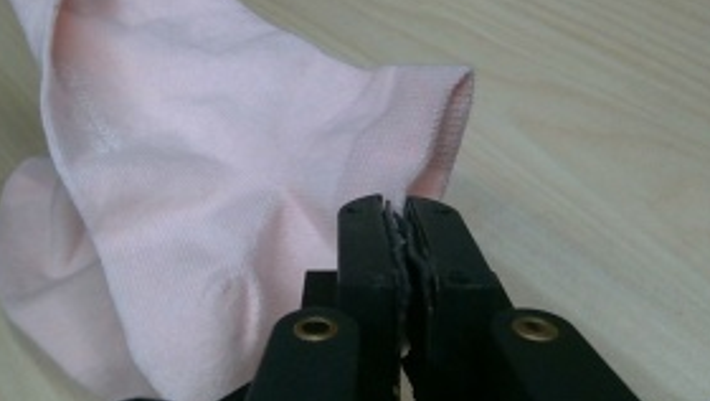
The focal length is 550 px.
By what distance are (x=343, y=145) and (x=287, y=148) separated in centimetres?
1.5

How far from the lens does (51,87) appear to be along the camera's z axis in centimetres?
15.3

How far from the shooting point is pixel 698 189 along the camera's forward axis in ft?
0.66

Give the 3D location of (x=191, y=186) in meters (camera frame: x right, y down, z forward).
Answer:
(-0.036, -0.003, 0.120)

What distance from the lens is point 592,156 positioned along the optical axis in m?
0.21

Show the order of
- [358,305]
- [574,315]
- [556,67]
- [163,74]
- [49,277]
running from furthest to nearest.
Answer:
[556,67]
[49,277]
[574,315]
[163,74]
[358,305]

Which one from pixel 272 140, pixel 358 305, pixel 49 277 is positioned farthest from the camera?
pixel 49 277

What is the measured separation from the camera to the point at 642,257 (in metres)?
0.19

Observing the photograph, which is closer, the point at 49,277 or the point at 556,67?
the point at 49,277

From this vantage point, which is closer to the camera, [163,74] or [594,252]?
[163,74]

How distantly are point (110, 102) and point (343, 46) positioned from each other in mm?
130

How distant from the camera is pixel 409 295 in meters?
0.09

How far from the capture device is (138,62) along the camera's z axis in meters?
0.16

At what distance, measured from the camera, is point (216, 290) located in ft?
0.32

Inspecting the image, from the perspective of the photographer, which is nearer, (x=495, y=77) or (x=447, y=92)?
(x=447, y=92)

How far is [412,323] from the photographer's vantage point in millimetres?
85

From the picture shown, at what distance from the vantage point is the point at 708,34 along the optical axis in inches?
9.13

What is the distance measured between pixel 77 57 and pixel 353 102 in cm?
8.9

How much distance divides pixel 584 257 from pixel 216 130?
0.13 metres

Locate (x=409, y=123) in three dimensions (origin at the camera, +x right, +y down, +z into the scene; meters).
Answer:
(0.011, -0.015, 0.111)

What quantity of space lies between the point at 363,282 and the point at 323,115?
0.211 ft

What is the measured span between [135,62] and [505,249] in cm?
13.7

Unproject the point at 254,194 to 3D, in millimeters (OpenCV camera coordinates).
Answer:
(-21, -1, 114)
